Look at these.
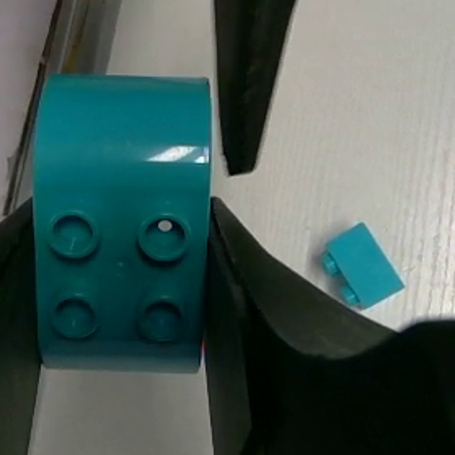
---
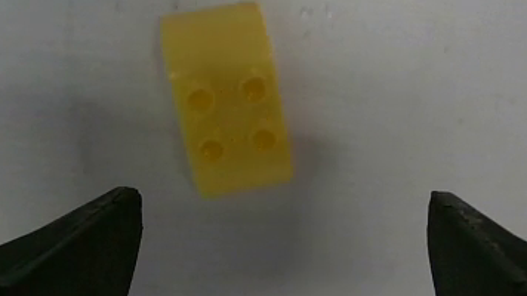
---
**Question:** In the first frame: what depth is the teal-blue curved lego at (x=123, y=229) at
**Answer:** 11.4 cm, roughly.

